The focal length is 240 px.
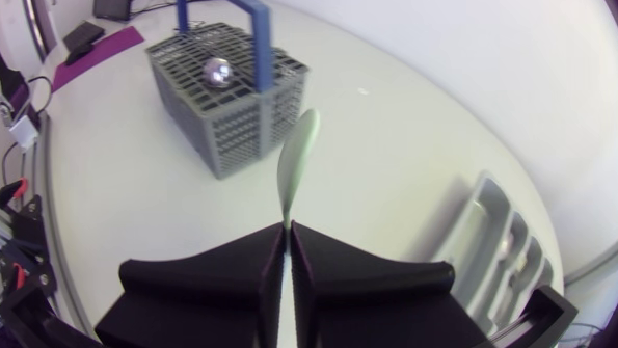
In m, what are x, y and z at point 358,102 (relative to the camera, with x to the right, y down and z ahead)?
(0.100, -0.140, 0.443)

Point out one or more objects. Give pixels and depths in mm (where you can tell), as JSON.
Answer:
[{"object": "basket", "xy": [227, 109], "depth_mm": 215}, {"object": "green utensil", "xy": [295, 155]}]

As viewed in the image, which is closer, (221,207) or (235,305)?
(235,305)

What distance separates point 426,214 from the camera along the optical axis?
0.323 meters

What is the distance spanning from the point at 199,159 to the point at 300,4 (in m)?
0.751

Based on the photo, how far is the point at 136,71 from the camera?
408 millimetres

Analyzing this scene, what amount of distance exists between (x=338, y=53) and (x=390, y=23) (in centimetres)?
21.0

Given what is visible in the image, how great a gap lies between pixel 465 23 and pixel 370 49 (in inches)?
11.95

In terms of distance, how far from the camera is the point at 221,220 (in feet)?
0.877

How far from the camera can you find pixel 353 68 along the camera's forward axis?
0.524m

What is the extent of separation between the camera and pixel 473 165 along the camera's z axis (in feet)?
1.342

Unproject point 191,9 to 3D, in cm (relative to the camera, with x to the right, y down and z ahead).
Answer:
(-44.1, -63.5, 66.5)

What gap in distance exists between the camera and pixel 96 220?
221 millimetres

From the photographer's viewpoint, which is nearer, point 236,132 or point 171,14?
point 236,132

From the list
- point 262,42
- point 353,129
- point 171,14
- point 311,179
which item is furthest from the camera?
point 171,14

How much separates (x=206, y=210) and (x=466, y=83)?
681 millimetres

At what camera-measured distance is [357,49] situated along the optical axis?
0.596 meters

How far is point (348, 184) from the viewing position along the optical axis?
33.0cm
